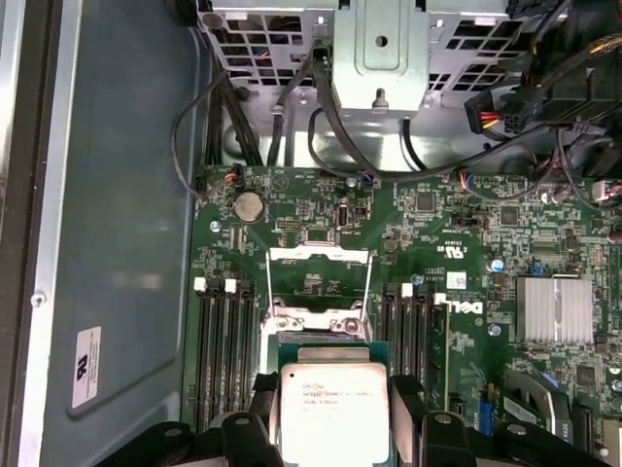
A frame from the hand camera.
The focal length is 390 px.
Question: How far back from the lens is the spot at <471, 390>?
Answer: roughly 0.257 m

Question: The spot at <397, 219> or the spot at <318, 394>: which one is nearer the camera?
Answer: the spot at <318, 394>

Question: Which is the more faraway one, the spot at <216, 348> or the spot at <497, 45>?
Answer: the spot at <216, 348>

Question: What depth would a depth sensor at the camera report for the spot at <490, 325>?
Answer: roughly 0.260 m

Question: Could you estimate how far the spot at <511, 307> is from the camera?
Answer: roughly 0.261 m

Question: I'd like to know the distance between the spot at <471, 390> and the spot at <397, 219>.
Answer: roughly 0.126 m

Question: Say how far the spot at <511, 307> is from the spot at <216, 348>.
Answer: roughly 0.204 m

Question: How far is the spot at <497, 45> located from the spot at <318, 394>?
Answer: roughly 0.215 m

